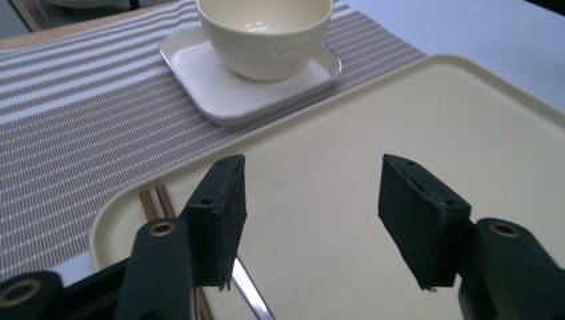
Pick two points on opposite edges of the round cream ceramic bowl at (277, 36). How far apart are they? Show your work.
Real size ≈ 9.3 cm
Edge pixels: (211, 40), (320, 40)
Size in pixels = 320 − 211 = 109 px
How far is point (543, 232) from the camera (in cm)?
19.8
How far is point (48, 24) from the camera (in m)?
1.34
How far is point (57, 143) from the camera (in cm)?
23.0
